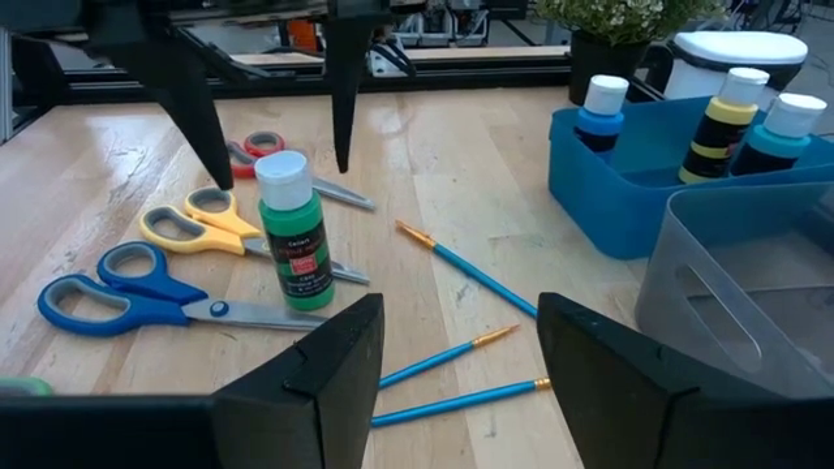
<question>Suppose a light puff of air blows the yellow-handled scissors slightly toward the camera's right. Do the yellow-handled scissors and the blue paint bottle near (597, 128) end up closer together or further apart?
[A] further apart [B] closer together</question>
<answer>[B]</answer>
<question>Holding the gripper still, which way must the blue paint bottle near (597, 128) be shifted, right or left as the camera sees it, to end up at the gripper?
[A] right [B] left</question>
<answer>[B]</answer>
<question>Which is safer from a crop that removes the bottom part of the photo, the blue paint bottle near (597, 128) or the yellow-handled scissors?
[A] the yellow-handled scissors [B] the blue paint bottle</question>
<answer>[B]</answer>
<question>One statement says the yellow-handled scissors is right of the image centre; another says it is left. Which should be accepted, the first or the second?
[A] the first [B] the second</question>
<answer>[B]</answer>
